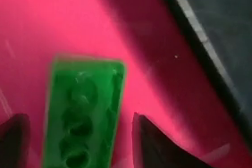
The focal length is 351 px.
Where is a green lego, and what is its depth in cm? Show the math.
Position in the image: (78, 126)
Edge pixels: (47, 122), (116, 129)
Size in the image = sqrt((116 - 47)**2 + (129 - 122)**2) = 69 px
True size ~ 2.9 cm
Distance from the camera = focal length * true size / size in the image = 351 * 2.9 / 69 = 14.8 cm
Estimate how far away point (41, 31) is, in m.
0.166
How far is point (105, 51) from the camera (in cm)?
16.6
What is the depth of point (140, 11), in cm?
15.5
